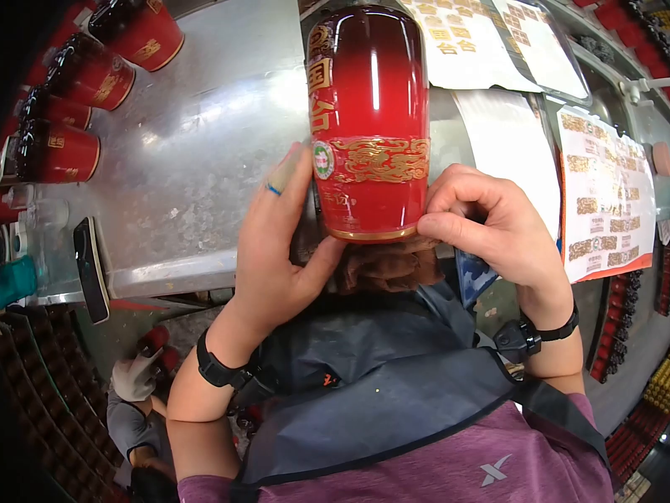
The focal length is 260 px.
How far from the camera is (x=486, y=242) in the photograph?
0.157 meters

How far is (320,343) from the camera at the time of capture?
264mm

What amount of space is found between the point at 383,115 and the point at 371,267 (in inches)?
5.01

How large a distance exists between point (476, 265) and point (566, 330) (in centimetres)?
13.4

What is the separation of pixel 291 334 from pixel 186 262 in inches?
5.85

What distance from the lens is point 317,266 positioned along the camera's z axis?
0.204 meters

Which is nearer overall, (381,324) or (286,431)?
(286,431)

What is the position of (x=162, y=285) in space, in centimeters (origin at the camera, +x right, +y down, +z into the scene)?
(-21.7, 4.0, 26.7)

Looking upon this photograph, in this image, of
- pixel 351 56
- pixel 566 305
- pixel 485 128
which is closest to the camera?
pixel 351 56

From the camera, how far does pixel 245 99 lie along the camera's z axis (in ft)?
0.796

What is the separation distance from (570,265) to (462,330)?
20.3 centimetres

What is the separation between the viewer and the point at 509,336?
19.4 centimetres

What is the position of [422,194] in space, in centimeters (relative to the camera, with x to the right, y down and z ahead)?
(6.1, -4.1, 17.2)

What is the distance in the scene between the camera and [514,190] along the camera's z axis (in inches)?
5.71

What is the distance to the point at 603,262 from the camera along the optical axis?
0.269 meters

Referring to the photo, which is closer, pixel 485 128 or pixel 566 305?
pixel 566 305

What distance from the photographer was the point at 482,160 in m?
0.252

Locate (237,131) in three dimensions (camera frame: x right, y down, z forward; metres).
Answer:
(-0.110, -0.128, 0.245)

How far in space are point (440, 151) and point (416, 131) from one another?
123 mm

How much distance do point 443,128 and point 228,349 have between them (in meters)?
0.327

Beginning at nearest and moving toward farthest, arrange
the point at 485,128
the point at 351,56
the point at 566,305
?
the point at 351,56, the point at 566,305, the point at 485,128

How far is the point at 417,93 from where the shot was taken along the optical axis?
141mm
